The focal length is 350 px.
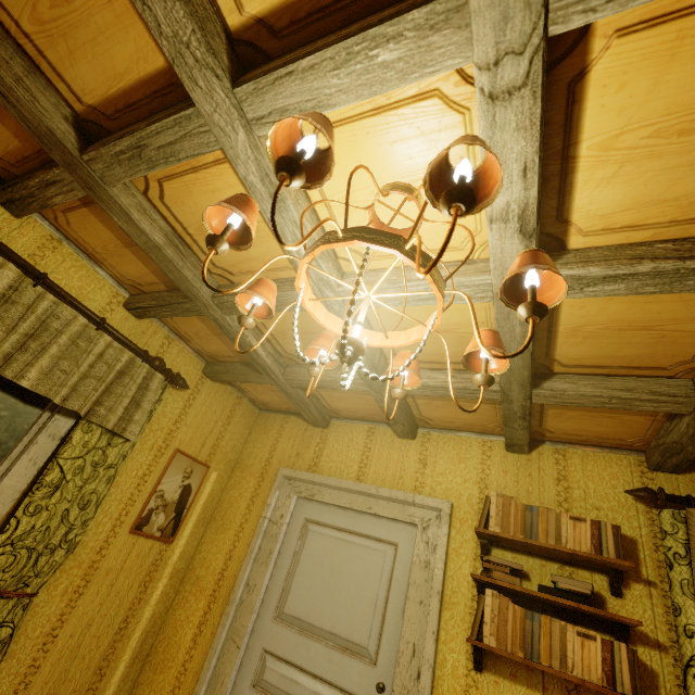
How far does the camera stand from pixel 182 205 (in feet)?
5.48

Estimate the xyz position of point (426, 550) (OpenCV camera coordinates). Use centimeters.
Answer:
(55, 140, 241)

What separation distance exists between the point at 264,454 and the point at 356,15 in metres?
3.23

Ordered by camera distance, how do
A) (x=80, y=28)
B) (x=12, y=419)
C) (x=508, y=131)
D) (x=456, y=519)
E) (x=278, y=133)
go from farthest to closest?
(x=456, y=519) → (x=12, y=419) → (x=80, y=28) → (x=508, y=131) → (x=278, y=133)

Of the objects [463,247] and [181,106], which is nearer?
[181,106]

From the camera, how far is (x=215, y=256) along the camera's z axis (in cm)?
191

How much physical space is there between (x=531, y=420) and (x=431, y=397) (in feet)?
2.23

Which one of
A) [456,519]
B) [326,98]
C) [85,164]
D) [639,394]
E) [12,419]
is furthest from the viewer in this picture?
[456,519]

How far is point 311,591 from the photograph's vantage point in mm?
2557

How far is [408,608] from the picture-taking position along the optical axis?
2.24m

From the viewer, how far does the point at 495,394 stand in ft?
6.68

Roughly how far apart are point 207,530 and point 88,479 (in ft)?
4.23

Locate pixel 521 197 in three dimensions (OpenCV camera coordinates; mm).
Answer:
(538, -465, 1073)

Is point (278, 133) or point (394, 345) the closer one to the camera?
point (278, 133)

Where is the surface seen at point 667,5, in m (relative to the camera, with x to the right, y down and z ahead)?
(0.71, -0.76, 0.77)

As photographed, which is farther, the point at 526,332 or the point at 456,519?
the point at 456,519

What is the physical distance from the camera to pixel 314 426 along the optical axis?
3355 mm

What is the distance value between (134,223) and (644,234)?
211 centimetres

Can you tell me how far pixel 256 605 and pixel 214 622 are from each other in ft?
1.17

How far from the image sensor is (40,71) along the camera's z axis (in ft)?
4.31

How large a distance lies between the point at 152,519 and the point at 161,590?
1.97 ft

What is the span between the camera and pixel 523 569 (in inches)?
84.8

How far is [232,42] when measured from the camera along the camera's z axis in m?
1.06
